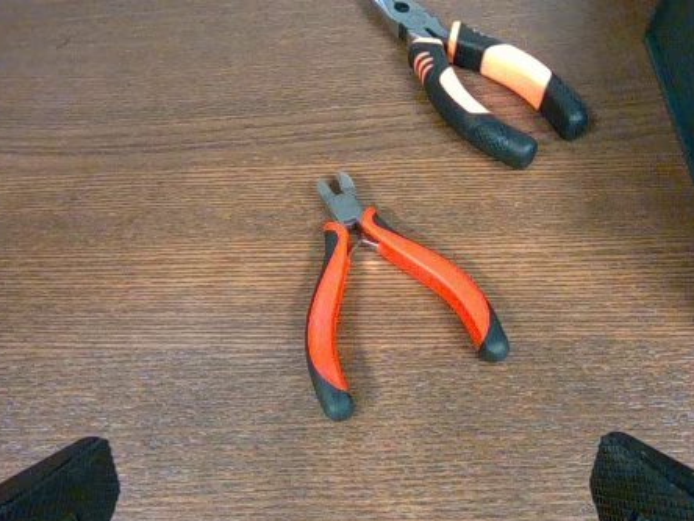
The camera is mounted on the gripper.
0.05 meters forward along the gripper axis — would that still leave it short of the red pliers at (x=424, y=265)?
(1) No
(2) Yes
2
How far to the left or right of where the gripper is pointing is the red pliers at (x=424, y=265)?
(1) left: 0.027 meters
(2) right: 0.027 meters
2
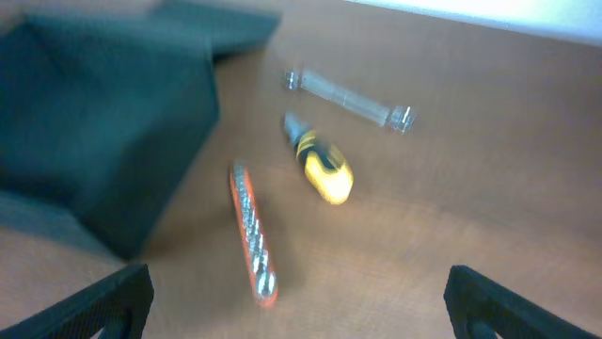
0.45 meters forward along the gripper axis — would that still leave it short of the yellow-handled screwdriver?
(1) No
(2) Yes
1
How far to the left or right of where the gripper is pointing is the yellow-handled screwdriver?
(1) right: 0.022 meters
(2) left: 0.022 meters
1
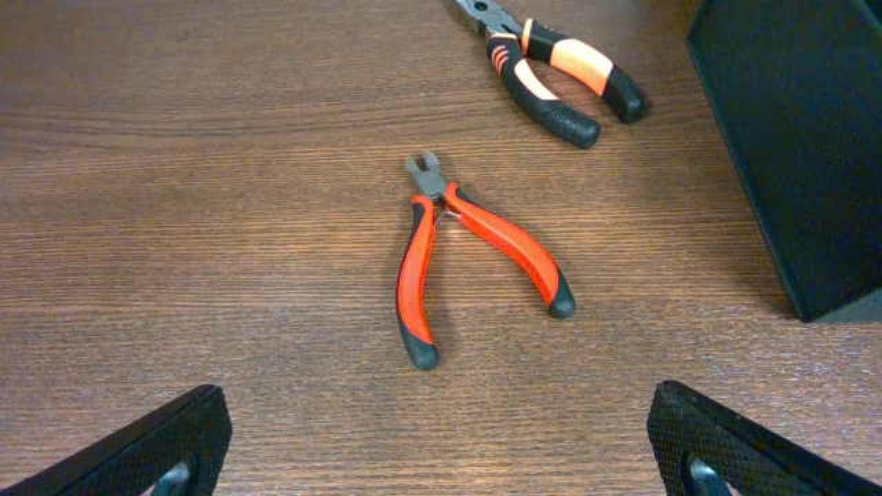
0.07 meters forward along the gripper axis — would that still leave it short of the red pliers at (x=498, y=232)?
(1) Yes
(2) No
1
How far to the left or right of where the gripper is pointing is the red pliers at (x=498, y=232)?
(1) right: 0.026 meters
(2) left: 0.026 meters
1
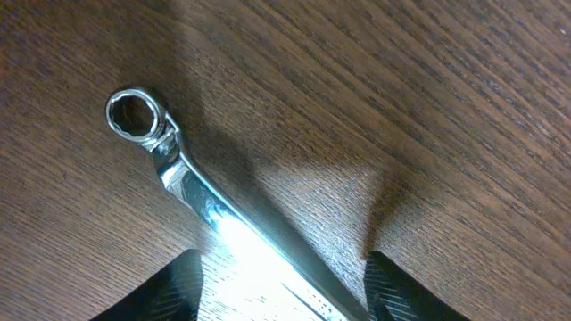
How far to the left or right of where the gripper is pointing is the silver wrench?
Right: 0.008 meters.
